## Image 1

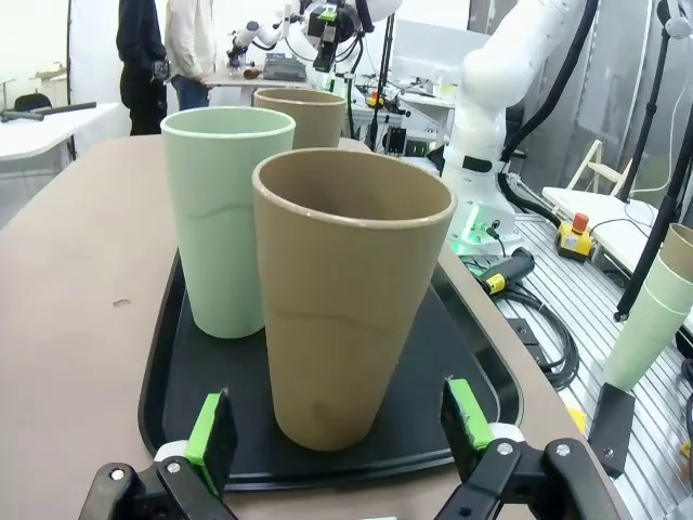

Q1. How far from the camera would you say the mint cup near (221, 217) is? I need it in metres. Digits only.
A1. 0.22

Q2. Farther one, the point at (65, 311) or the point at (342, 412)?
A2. point at (65, 311)

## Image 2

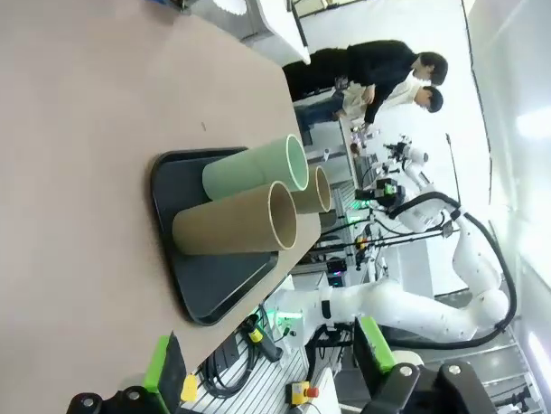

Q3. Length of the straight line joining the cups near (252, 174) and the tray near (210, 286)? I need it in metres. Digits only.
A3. 0.18

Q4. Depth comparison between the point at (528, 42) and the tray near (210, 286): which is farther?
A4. point at (528, 42)

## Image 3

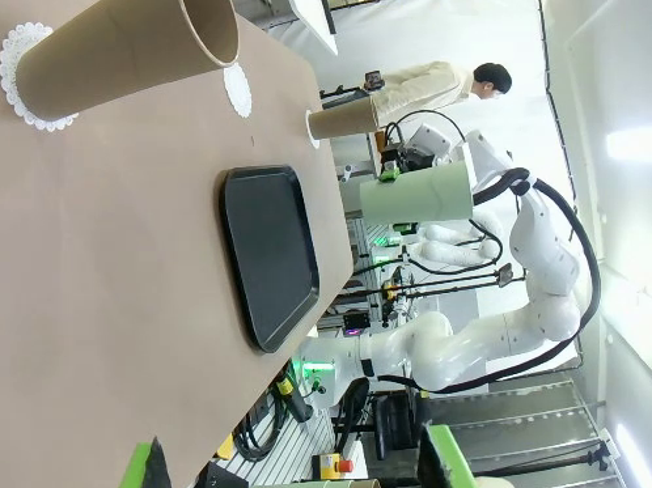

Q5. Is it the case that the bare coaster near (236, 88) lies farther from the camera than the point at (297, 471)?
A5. Nope.

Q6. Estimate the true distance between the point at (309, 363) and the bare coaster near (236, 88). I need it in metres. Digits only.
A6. 0.70

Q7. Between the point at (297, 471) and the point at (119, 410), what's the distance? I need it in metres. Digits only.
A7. 0.81

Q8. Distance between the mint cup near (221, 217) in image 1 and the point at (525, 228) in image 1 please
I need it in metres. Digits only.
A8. 0.85

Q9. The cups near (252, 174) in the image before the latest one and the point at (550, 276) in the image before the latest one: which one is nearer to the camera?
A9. cups near (252, 174) in the image before the latest one

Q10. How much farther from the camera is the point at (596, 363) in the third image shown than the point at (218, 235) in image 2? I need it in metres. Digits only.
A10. 3.64

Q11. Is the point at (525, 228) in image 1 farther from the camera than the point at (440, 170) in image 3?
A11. Yep.

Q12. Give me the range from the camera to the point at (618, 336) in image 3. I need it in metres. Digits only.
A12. 3.61

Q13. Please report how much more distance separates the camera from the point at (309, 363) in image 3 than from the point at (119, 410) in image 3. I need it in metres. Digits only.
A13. 0.79

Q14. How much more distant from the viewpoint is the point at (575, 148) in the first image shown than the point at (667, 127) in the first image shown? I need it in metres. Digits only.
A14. 0.88

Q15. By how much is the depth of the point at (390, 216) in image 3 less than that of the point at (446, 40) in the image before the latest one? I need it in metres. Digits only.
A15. 1.68

